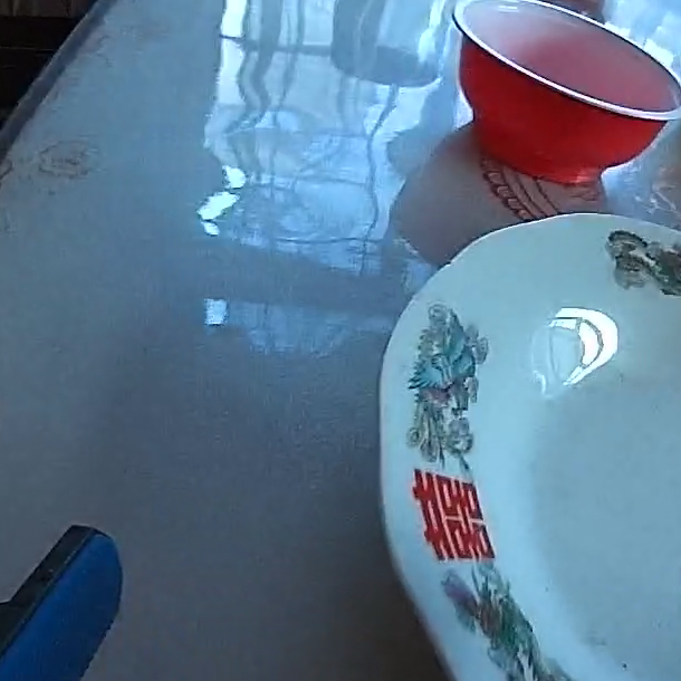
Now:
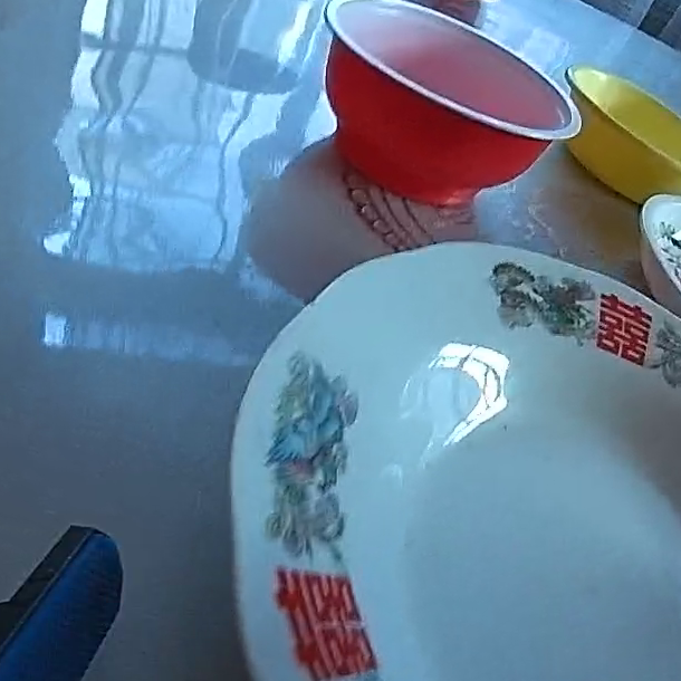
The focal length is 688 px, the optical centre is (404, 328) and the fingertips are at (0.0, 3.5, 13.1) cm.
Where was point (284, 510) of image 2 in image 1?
[422, 426]
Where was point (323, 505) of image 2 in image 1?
[456, 425]
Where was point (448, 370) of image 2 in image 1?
[568, 329]
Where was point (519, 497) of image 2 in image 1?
[630, 436]
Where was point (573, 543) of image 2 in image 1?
[677, 478]
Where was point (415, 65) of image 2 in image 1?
[538, 58]
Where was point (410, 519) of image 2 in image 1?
[531, 445]
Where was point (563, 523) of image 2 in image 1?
[669, 460]
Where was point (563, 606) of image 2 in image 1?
[664, 531]
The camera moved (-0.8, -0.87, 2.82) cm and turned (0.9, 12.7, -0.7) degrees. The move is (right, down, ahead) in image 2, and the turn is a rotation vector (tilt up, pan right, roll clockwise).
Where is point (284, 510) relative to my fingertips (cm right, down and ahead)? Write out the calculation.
Same point in image 1: (422, 426)
Lens distortion: small
With the camera's turn undone = (422, 426) rotated by (-0.9, -12.7, 0.7) degrees = (266, 438)
Parallax in y = 438 - 510 = -72 px
Pixels from centre = 438 - 328 = 110 px
Depth = (focal length × move down - pixels from centre × move ahead) / parallax = (688 × (-0.87) - 110 × 2.82) / (-72) = (-598.56 - 310.2) / (-72) = -908.76 / (-72) = 12.6 cm
Right of the camera ≈ -2.3 cm
Down from the camera ≈ 3.5 cm
Offset = (right, down, depth) - fingertips = (-2.3, 3.5, 12.6) - (0.0, 3.5, 13.1) = (-2.3, 0.0, -0.5) cm
If I closed now, would that point be between the fingertips? maybe
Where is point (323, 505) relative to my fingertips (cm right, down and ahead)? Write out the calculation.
Same point in image 1: (456, 425)
Lens distortion: small
With the camera's turn undone = (456, 425) rotated by (-0.9, -12.7, 0.7) degrees = (301, 437)
Parallax in y = 437 - 505 = -68 px
Pixels from centre = 437 - 328 = 109 px
Depth = (focal length × move down - pixels from centre × move ahead) / parallax = (688 × (-0.87) - 109 × 2.82) / (-68) = (-598.56 - 307.38) / (-68) = -905.94 / (-68) = 13.3 cm
Right of the camera = (x - centre x) × depth / focal length = (323 - 404) × 13.3 / 688 = -1.6 cm
Down from the camera = (y - centre y) × depth / focal length = (505 - 328) × 13.3 / 688 = 3.4 cm
Offset = (right, down, depth) - fingertips = (-1.6, 3.4, 13.3) - (0.0, 3.5, 13.1) = (-1.6, -0.1, 0.2) cm
If I closed now, would that point be between the fingertips? yes
